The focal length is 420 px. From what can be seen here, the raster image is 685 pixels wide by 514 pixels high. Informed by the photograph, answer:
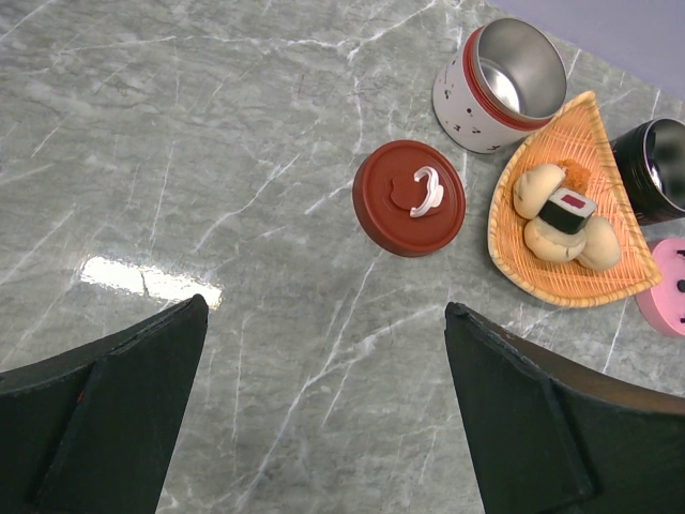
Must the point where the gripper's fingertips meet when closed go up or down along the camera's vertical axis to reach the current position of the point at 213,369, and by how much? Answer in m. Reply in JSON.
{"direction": "down", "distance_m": 0.070}

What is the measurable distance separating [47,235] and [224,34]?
0.24 meters

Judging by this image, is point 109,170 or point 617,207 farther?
point 617,207

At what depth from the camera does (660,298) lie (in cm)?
48.8

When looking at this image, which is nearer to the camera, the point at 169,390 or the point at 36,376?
the point at 36,376

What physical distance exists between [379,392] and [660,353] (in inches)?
14.63

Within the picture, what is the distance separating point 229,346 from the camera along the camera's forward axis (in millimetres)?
339

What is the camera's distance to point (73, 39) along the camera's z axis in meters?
0.34

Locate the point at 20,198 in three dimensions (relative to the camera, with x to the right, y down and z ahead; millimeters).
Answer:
(-240, -46, 310)

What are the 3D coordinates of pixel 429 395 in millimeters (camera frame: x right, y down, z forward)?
(82, 126, 388)

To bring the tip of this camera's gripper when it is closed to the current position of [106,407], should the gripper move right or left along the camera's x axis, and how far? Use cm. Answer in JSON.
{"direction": "left", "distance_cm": 4.4}

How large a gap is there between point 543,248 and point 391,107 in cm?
21.2

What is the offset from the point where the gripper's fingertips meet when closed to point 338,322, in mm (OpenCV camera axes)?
(4, 38, 224)

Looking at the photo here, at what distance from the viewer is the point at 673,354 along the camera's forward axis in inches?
19.86

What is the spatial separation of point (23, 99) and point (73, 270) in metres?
0.14

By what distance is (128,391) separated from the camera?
0.316ft

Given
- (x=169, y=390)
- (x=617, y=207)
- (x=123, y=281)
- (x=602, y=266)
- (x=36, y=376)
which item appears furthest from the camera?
(x=617, y=207)

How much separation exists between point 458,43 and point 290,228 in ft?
1.02

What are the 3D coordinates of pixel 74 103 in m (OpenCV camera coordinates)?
(-0.216, -0.126, 0.335)

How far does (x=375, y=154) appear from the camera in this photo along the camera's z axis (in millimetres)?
397

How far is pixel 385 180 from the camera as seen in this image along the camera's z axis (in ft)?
1.30

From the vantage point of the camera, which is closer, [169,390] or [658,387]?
[169,390]

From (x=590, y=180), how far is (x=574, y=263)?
103 millimetres

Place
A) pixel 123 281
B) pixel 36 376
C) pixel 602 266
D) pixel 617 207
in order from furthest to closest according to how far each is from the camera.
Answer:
pixel 617 207 > pixel 602 266 > pixel 123 281 > pixel 36 376

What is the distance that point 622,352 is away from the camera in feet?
1.57

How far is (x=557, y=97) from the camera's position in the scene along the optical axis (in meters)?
0.42

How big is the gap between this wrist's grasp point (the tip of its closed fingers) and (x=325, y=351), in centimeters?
22.3
